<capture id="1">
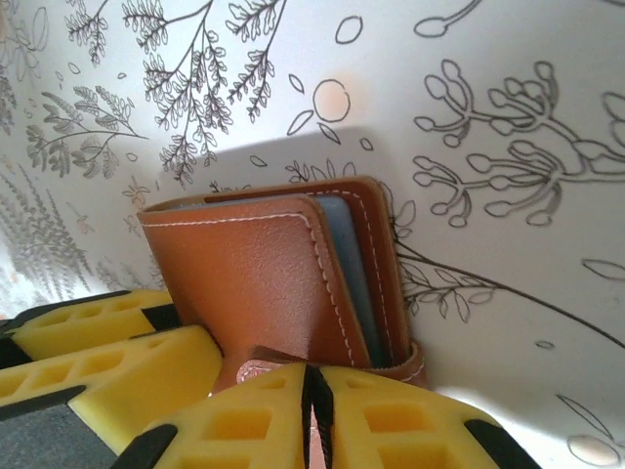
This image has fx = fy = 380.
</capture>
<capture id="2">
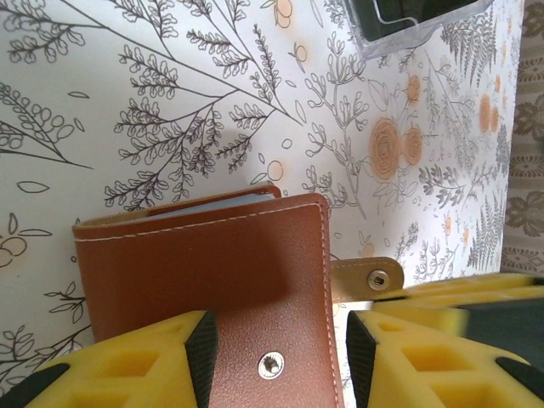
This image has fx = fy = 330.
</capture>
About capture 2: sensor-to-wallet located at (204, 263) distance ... 94 millimetres
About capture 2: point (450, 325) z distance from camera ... 102 millimetres
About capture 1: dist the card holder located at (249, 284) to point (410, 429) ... 49 millimetres
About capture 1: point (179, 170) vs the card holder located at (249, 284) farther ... point (179, 170)
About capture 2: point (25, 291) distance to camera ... 85 millimetres
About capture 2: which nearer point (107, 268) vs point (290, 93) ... point (107, 268)
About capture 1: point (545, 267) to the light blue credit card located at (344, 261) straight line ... 38 millimetres
